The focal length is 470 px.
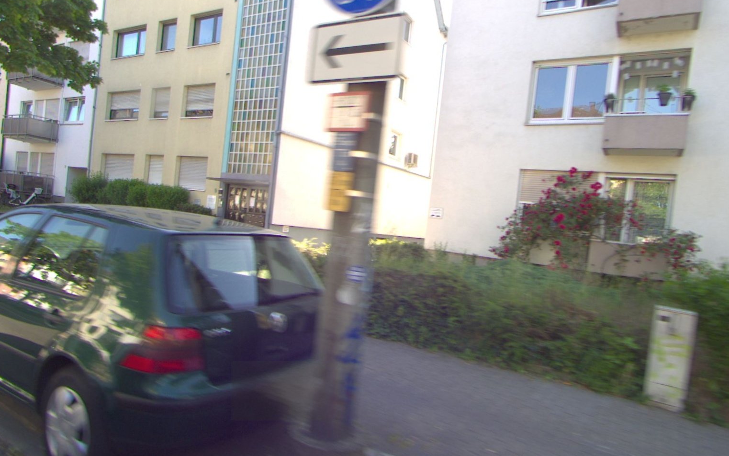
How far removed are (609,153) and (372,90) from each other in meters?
10.8

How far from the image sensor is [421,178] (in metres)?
26.2

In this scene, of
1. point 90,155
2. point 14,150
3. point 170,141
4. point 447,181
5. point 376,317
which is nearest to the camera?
point 376,317

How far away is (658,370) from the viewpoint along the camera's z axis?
4.63 metres

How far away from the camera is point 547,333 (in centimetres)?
592

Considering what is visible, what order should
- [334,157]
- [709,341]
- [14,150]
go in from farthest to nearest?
[14,150], [709,341], [334,157]

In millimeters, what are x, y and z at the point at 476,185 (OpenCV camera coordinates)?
(3188, -1165, 13367)

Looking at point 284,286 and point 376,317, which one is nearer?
point 284,286

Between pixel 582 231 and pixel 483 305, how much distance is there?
23.2 ft

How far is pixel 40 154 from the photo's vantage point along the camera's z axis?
25692 millimetres

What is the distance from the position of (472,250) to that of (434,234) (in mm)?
1241

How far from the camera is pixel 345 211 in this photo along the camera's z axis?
2.45 meters

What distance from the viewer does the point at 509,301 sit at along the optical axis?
21.0 feet

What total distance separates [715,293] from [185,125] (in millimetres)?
18488

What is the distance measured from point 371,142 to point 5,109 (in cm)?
3380

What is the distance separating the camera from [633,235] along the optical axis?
424 inches

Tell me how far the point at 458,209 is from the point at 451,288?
7749 millimetres

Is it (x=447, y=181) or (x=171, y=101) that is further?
(x=171, y=101)

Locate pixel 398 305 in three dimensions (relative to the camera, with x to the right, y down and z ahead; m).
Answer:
(0.47, 1.01, 6.42)

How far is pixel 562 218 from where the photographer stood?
10.1 meters

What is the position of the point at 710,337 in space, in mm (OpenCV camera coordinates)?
(3443, 1050, 4666)

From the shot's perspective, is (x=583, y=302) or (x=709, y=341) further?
(x=583, y=302)

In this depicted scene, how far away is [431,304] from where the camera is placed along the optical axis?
20.0 feet
